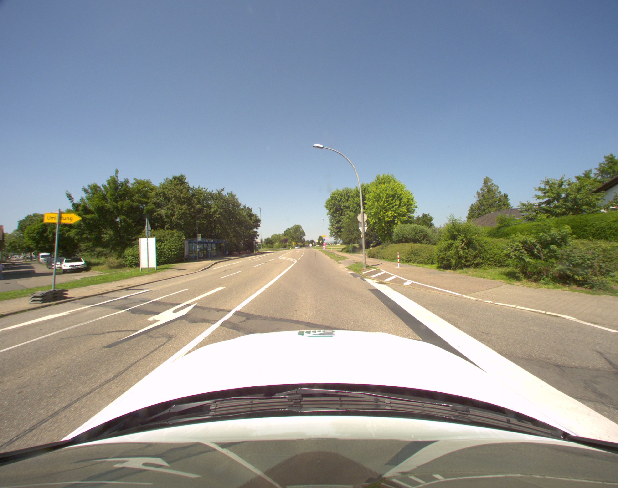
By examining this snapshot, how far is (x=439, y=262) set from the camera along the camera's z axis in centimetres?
1275

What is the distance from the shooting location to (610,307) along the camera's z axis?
5.00 m

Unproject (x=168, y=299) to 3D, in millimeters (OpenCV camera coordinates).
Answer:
(-4409, 1704, 7052)

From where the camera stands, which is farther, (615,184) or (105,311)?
(615,184)

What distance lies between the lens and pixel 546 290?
673 cm

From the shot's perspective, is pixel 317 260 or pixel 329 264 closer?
pixel 329 264

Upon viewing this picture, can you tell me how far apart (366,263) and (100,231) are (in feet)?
87.0

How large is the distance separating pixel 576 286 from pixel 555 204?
44.7 feet

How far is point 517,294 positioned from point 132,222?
1179 inches

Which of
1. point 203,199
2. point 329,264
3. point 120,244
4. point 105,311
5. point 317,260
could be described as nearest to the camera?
point 105,311

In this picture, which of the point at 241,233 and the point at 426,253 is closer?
the point at 426,253

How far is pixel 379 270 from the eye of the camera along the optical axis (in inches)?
514

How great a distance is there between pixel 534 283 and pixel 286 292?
27.2 feet

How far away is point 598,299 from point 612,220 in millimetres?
11395

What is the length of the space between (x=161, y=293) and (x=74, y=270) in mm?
25968

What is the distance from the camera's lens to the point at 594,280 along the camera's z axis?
661cm

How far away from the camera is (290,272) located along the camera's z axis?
12905 millimetres

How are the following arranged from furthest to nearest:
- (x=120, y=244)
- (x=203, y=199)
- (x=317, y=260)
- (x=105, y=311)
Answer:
(x=203, y=199), (x=120, y=244), (x=317, y=260), (x=105, y=311)

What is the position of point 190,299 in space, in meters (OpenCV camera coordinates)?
(-3.63, 1.65, 6.85)

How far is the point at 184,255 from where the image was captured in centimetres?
2452

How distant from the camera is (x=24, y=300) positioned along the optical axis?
7.62 m

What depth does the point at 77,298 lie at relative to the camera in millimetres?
7980

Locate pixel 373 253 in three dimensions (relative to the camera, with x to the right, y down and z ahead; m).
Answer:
(6.72, 1.26, 25.93)
